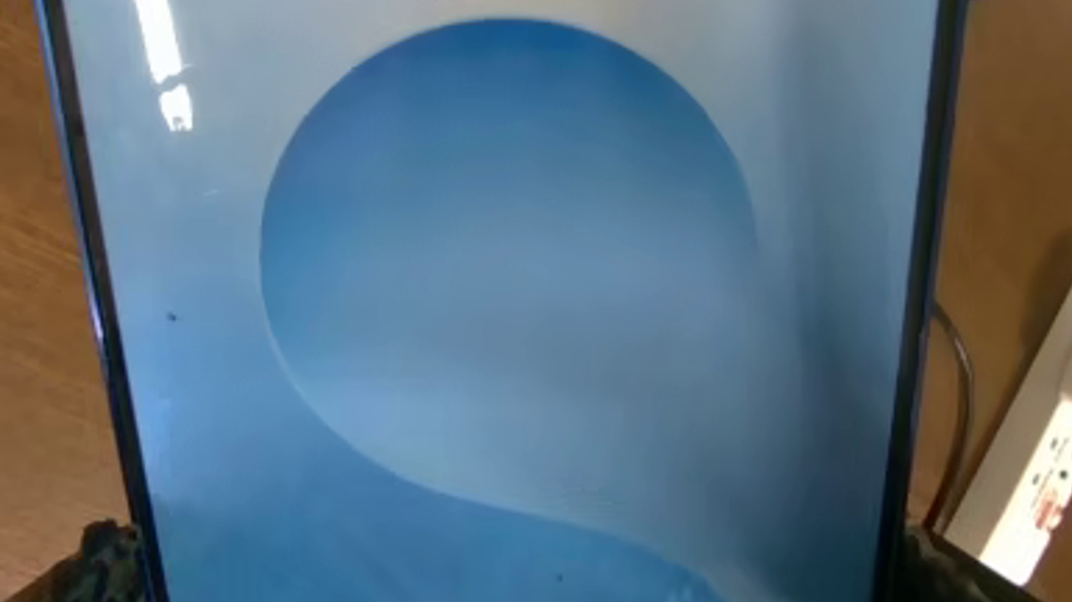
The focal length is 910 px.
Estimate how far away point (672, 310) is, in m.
0.085
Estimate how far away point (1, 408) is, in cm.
27.2
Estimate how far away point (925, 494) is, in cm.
49.0
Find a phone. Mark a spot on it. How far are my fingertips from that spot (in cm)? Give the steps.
Where the fingertips would meet: at (521, 581), depth ~ 9.5 cm
Phone: at (502, 20), depth ~ 7.8 cm
Forward = object depth - fingertip depth = 7.8 - 9.5 = -1.7 cm
Right of the fingertips ~ -0.1 cm
Down from the fingertips ~ -5.4 cm
Straight-line distance = sqrt(forward**2 + right**2 + down**2) = sqrt((-1.7)**2 + (-0.1)**2 + (-5.4)**2) = 5.7 cm
